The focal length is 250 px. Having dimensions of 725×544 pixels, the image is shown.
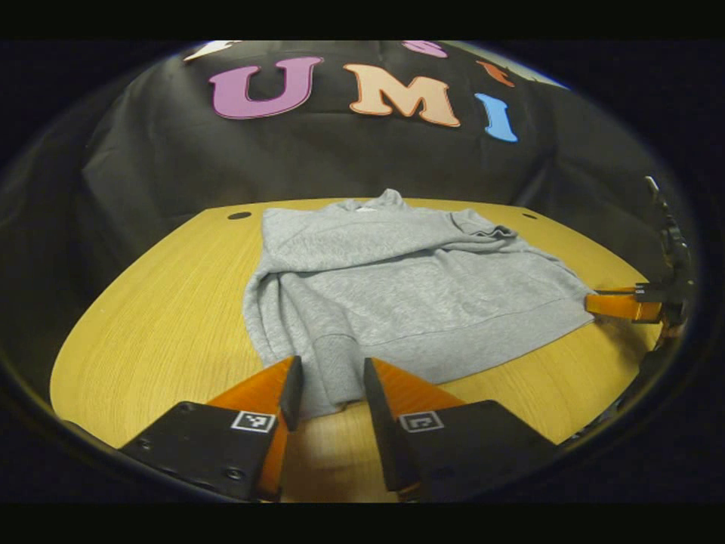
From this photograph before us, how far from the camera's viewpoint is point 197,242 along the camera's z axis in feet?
1.123

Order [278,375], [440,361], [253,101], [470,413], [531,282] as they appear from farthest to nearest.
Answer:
[253,101] → [531,282] → [440,361] → [278,375] → [470,413]

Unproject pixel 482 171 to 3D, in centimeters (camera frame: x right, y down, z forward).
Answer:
(41.0, -37.6, 67.5)

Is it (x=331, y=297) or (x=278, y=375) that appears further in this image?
(x=331, y=297)

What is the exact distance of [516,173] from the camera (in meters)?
0.676

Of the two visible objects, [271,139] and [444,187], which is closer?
[271,139]

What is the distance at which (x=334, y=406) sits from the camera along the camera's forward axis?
120 mm

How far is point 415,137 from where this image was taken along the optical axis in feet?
1.871

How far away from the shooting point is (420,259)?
0.288m

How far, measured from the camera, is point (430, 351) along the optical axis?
162 millimetres

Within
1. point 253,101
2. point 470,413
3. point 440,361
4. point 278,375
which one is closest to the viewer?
point 470,413

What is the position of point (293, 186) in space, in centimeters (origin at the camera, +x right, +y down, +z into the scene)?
(-17.5, -25.6, 57.5)

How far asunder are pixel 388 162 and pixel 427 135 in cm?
15.9

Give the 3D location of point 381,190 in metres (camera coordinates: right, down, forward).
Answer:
(0.057, -0.261, 0.651)

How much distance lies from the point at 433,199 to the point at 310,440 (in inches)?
28.93

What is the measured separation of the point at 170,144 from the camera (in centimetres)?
37.3

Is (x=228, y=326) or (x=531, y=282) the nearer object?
(x=228, y=326)

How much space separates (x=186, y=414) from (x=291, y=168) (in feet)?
2.022

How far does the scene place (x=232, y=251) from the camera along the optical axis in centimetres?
31.1

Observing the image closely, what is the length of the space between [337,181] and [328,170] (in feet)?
0.140

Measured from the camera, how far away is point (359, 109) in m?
0.479

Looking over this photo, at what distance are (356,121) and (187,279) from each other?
0.556 meters

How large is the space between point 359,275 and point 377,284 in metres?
0.024
